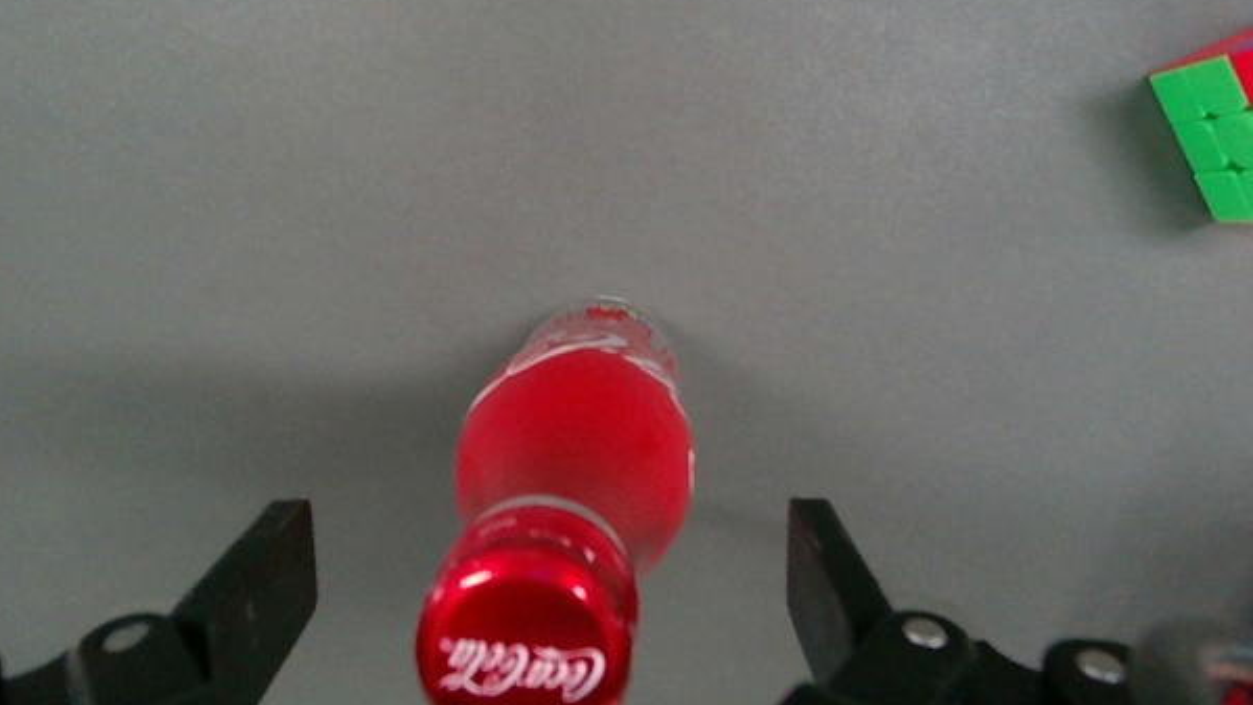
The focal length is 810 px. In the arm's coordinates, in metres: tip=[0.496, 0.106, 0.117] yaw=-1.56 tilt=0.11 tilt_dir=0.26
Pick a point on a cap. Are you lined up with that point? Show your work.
Cap: pixel (530, 649)
Going straight down, the gripper lands at: (543, 513)
Error right in the image ≈ 0.003 m
Error up in the image ≈ 0.002 m
Image right, in the arm's axes = (cos(yaw), sin(yaw)) = (cos(-1.56), sin(-1.56)) = (0.011, -1.000)
Image up, in the arm's axes = (-sin(yaw), cos(yaw)) = (1.000, 0.011)
Move = error right × image right + error up × image up = 0.003 × (0.011, -1.000) + 0.002 × (1.000, 0.011) = (0.002, -0.003) m
Target = tip + move = (0.496, 0.106) + (0.002, -0.003) = (0.498, 0.103) m
Length of the move = √(0.002² + (-0.003)²) = 0.004 m
Lined up (within 0.02 m)? 0.004 < 0.02, so yes
